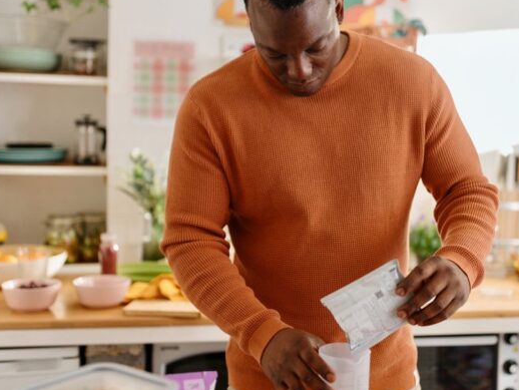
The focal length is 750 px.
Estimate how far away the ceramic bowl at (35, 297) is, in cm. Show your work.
Edge pixels: (1, 287), (61, 287)
Real size: about 18.4 cm
Apparent size = 61 - 1 = 60 px
Depth = focal length * real size / apparent size = 750 * 18.4 / 60 = 230.0 cm
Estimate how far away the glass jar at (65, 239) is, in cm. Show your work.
Edge pixels: (69, 214), (69, 262)
Real size: about 19.5 cm
Apparent size = 262 - 214 = 48 px
Depth = focal length * real size / apparent size = 750 * 19.5 / 48 = 304.7 cm
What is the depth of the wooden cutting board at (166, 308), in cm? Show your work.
Edge pixels: (123, 307), (198, 310)
Real size: about 23.4 cm
Apparent size = sqrt((198 - 123)^2 + (310 - 307)^2) = 75 px
Depth = focal length * real size / apparent size = 750 * 23.4 / 75 = 234.0 cm
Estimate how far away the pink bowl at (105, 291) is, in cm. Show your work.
Edge pixels: (73, 286), (131, 283)
Real size: about 18.7 cm
Apparent size = sqrt((131 - 73)^2 + (286 - 283)^2) = 58 px
Depth = focal length * real size / apparent size = 750 * 18.7 / 58 = 241.8 cm
